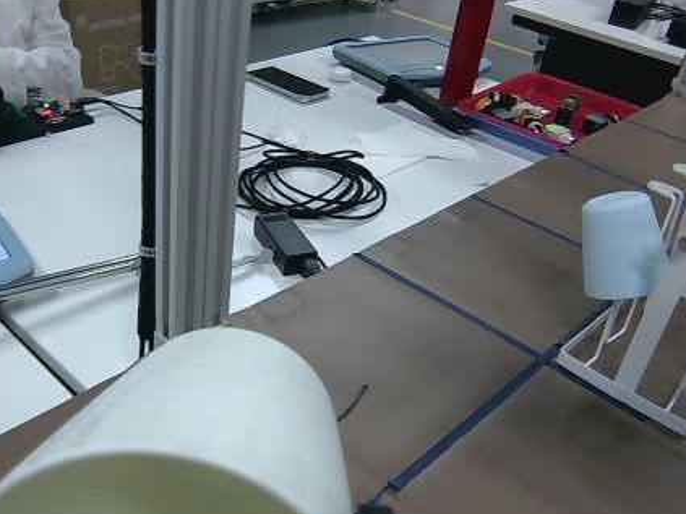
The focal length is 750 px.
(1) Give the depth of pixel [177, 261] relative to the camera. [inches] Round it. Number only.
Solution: 23
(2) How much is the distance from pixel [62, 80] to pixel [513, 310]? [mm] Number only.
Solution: 1052
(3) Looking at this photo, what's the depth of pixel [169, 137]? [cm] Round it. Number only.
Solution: 54
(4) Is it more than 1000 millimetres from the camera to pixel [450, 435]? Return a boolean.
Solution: false
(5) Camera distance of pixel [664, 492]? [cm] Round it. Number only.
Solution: 61
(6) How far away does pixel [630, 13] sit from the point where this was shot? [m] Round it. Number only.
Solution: 2.14
